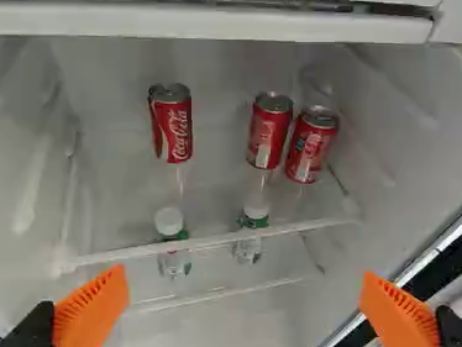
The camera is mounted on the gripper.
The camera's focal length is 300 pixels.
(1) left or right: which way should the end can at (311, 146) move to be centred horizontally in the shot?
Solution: left
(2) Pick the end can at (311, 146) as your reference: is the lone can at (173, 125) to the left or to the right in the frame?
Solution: left
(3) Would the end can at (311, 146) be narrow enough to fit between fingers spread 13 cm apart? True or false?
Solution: true
